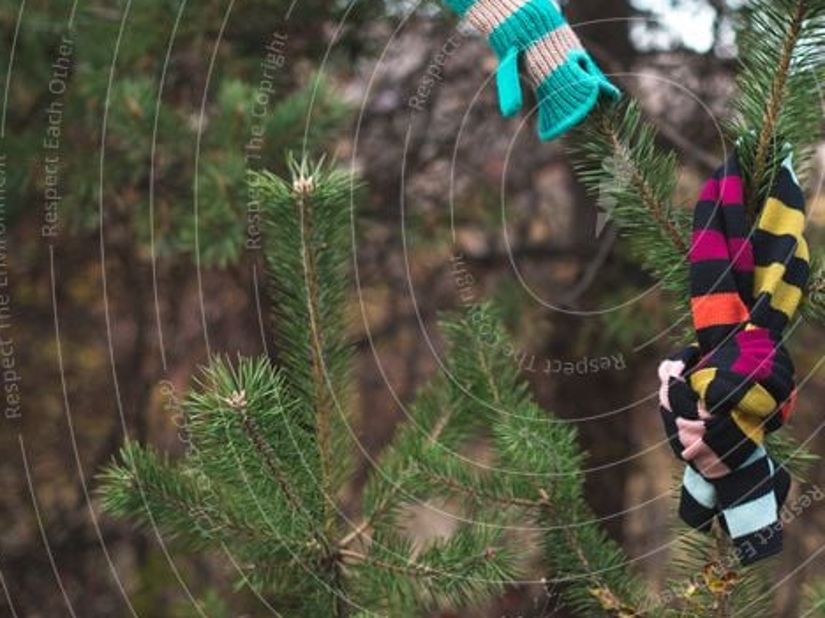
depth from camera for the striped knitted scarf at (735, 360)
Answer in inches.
79.8 in
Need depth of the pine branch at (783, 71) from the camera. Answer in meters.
2.085 m
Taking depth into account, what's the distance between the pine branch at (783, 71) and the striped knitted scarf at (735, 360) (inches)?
11.7 in
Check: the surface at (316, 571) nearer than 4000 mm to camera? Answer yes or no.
yes
